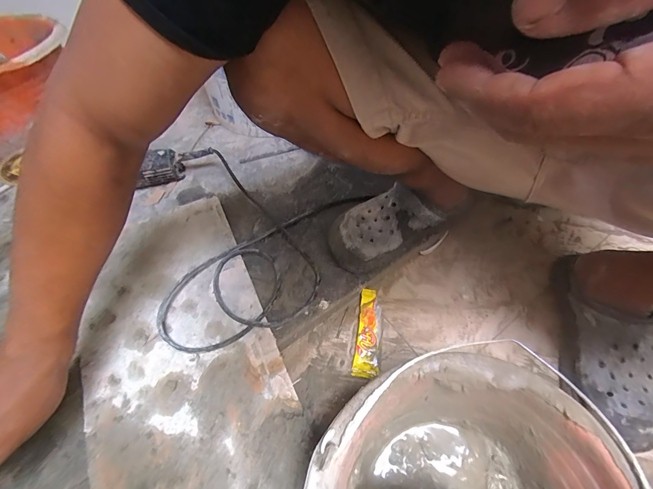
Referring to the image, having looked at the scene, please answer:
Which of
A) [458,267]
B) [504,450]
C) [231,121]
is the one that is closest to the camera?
[504,450]

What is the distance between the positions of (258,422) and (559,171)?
422mm

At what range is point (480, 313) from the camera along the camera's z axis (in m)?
0.493

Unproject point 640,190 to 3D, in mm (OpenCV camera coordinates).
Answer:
(262, -45, 280)

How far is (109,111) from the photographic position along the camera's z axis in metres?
0.247

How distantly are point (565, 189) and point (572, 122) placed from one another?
0.909 ft

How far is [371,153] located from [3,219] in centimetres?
66.8

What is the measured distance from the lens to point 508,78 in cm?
12.6

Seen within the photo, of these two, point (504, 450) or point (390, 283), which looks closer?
point (504, 450)

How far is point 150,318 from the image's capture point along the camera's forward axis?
46.3cm

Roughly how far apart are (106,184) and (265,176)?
0.377 metres

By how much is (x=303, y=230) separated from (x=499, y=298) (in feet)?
1.057

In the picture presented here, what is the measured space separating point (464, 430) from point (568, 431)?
113 millimetres

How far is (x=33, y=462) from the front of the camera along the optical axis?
38.0 cm

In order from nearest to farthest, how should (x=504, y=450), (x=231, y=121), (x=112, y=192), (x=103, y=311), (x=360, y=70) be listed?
1. (x=360, y=70)
2. (x=112, y=192)
3. (x=504, y=450)
4. (x=103, y=311)
5. (x=231, y=121)

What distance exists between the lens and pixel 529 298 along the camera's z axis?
1.660ft

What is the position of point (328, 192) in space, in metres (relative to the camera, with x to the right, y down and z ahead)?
(0.004, -0.095, 0.615)

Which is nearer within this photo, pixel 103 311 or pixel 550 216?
pixel 103 311

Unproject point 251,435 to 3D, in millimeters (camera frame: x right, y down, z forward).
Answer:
(-86, 217, 381)

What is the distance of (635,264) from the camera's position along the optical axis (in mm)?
391

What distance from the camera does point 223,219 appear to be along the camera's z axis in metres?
0.568

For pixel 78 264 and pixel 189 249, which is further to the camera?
pixel 189 249

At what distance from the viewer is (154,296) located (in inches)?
18.91
